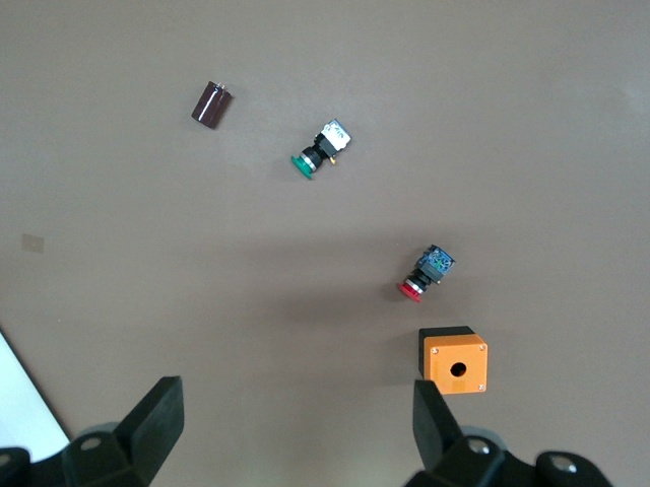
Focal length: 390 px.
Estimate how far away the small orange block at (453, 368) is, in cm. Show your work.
True size ~ 9.1 cm
Opposite edges: (453, 327), (453, 393)
Size in the image = 393 - 327 = 66 px
Distance = focal length * true size / size in the image = 390 * 9.1 / 66 = 53.8 cm
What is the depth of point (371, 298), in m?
0.569
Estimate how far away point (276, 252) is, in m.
0.553
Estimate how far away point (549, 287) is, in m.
0.570
